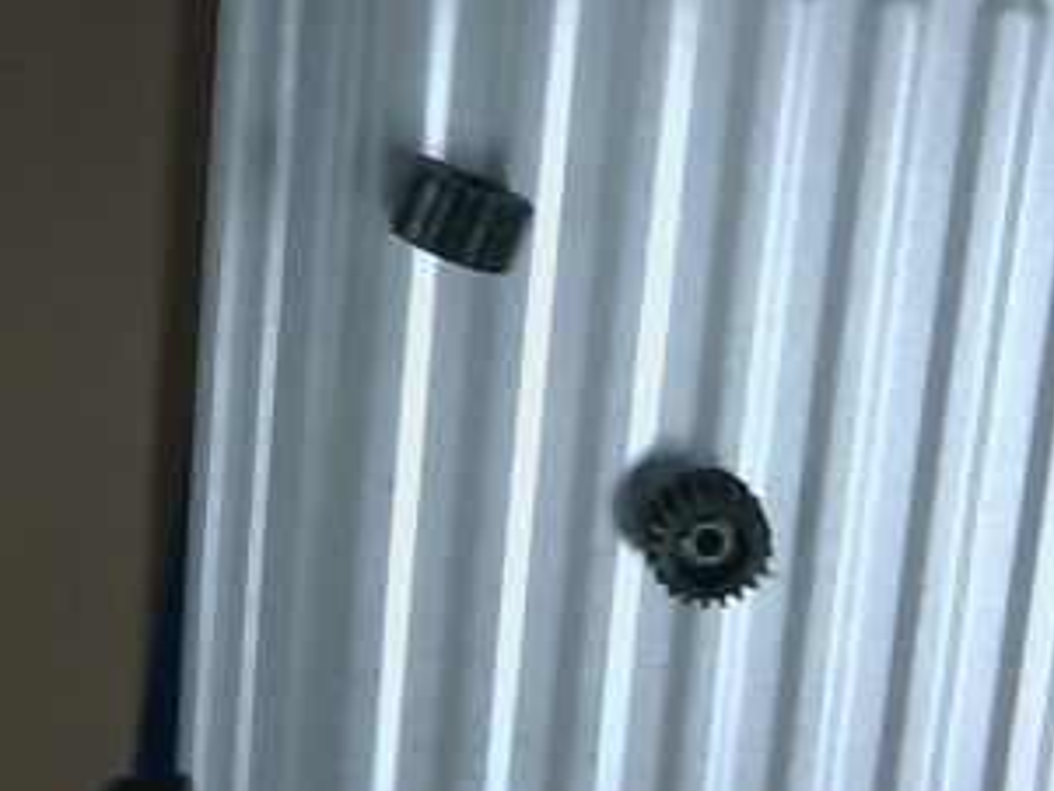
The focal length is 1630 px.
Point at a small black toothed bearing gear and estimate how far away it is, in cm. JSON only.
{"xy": [709, 537], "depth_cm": 27.0}
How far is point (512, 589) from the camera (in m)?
0.268
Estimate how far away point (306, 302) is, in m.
0.256
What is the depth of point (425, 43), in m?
0.250
